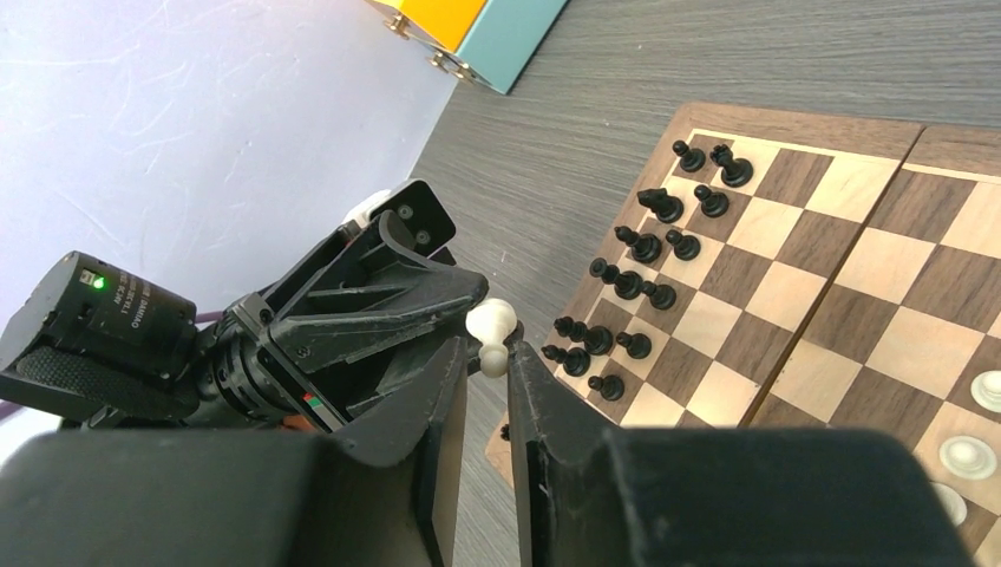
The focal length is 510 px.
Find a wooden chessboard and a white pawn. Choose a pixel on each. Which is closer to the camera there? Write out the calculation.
Wooden chessboard: pixel (852, 236), depth ≈ 24.5 cm
White pawn: pixel (491, 319), depth ≈ 15.4 cm
Comparison: 15.4 < 24.5
Closer: white pawn
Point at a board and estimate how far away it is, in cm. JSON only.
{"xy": [898, 345], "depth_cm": 21.9}
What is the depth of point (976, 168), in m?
0.220
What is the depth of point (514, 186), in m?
0.493
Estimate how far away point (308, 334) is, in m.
0.176
